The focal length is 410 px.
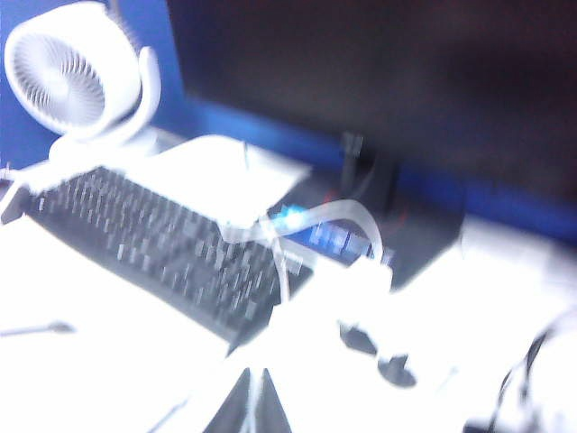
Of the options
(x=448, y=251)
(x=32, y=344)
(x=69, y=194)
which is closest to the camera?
(x=32, y=344)

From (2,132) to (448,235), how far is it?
0.792 m

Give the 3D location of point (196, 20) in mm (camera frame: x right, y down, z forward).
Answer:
(-135, -268, 568)

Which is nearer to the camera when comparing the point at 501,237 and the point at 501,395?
the point at 501,395

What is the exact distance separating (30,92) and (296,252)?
581 mm

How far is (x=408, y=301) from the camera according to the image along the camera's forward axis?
0.462 metres

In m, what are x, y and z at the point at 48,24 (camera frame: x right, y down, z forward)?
(-0.401, -0.310, 0.669)

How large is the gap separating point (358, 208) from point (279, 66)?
8.79 inches

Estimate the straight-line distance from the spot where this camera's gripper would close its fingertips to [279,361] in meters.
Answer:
0.327

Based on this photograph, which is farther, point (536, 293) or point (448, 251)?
point (448, 251)

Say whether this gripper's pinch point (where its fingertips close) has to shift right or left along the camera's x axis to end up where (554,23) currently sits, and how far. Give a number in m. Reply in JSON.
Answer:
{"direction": "right", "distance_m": 0.219}

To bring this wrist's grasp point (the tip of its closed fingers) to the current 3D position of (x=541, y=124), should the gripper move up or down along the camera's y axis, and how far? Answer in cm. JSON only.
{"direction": "up", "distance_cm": 11.9}

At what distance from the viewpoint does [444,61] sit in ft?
1.313

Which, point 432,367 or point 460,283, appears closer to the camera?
point 432,367

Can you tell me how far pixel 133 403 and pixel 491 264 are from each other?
431mm

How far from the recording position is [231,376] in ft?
1.292

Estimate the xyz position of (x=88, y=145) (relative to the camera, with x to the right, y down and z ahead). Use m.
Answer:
(-0.396, -0.134, 0.797)

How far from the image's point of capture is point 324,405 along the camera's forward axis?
1.110ft

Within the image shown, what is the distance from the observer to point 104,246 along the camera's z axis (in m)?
0.526

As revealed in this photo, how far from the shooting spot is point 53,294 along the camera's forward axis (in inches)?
19.46

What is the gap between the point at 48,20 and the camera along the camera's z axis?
26.63 inches

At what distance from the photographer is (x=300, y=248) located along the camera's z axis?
1.761ft

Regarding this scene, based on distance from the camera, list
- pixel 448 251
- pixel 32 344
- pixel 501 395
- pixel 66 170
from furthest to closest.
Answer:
pixel 66 170, pixel 448 251, pixel 32 344, pixel 501 395

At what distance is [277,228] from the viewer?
0.564 metres

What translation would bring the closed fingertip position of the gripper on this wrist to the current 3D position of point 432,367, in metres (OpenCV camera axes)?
(0.135, 0.102, 0.280)

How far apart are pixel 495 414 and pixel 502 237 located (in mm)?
269

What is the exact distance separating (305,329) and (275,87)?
31.2 cm
